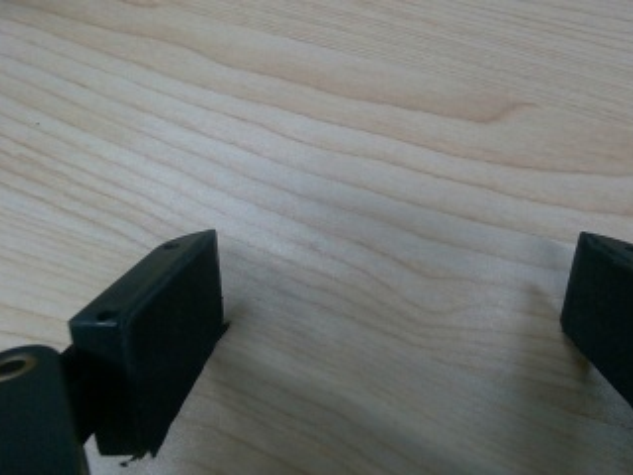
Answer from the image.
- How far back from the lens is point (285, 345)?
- Approximately 99 mm.
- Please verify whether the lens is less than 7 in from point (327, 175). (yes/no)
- yes
